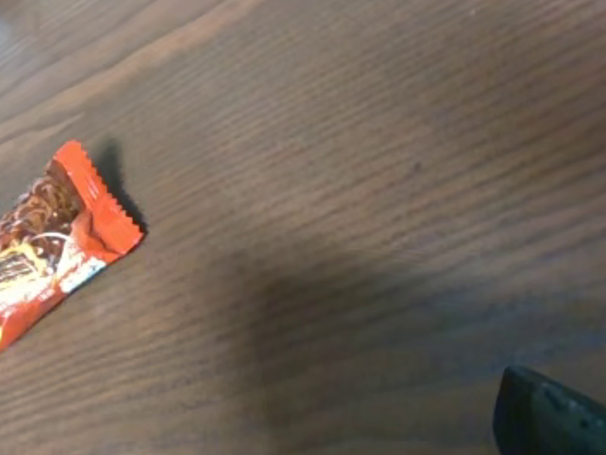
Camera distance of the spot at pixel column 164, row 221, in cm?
Depth: 19.8 centimetres.
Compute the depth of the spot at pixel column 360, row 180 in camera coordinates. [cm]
Around 17.5 centimetres.
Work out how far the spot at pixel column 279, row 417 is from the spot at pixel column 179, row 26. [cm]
17.3 centimetres or so.
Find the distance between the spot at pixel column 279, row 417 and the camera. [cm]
About 15.3 centimetres from the camera.
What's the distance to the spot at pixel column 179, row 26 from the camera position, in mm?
Estimated at 241 millimetres.
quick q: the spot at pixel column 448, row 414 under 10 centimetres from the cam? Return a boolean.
False
